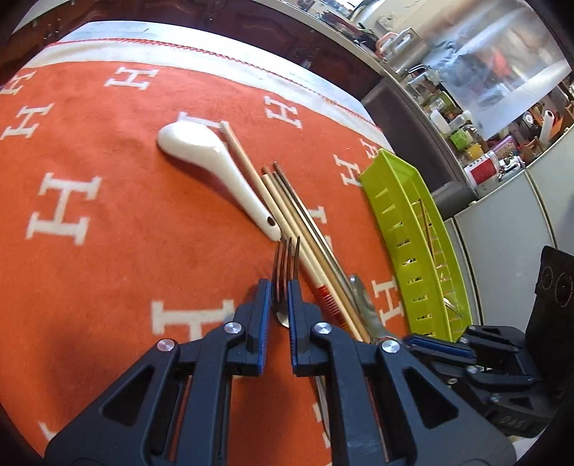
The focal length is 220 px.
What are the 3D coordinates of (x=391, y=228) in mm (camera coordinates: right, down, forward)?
(118, 3, 217)

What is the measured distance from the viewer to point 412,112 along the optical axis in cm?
66.9

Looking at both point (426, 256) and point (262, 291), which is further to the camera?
point (426, 256)

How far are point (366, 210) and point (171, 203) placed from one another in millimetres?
194

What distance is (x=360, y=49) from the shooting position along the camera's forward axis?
656 millimetres

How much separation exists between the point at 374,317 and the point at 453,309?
17.6cm

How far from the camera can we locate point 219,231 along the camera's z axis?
13.0 centimetres

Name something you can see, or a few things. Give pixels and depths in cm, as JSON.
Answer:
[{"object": "fork", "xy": [285, 258], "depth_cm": 14.3}]

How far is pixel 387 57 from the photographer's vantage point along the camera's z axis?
78.3 cm

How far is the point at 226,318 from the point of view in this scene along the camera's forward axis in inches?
4.29

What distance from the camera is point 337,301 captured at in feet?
0.480

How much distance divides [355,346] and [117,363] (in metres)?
0.107

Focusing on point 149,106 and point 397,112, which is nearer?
point 149,106

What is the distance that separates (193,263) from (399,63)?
1.250 meters

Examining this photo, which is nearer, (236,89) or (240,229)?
(240,229)

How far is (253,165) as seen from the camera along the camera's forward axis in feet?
0.555

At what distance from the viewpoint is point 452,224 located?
0.573 meters

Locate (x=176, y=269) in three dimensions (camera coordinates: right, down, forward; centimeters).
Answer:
(-5.5, 2.3, 10.6)
